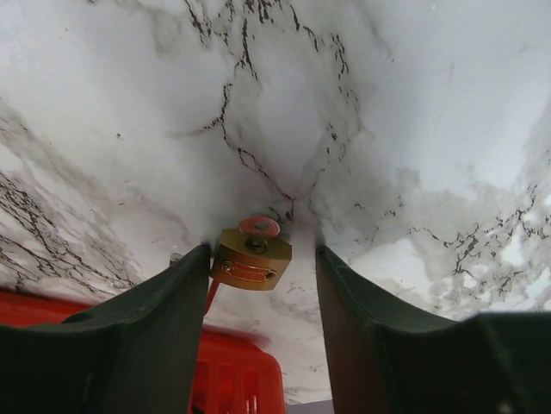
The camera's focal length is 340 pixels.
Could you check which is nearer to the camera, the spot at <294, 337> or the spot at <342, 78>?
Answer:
That would be the spot at <342, 78>.
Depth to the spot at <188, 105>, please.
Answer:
9.8 centimeters from the camera.
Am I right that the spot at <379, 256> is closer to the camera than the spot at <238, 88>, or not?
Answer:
nope
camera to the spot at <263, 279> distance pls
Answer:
14.2 centimeters, roughly.
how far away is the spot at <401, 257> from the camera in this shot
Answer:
About 15.3 centimeters from the camera.
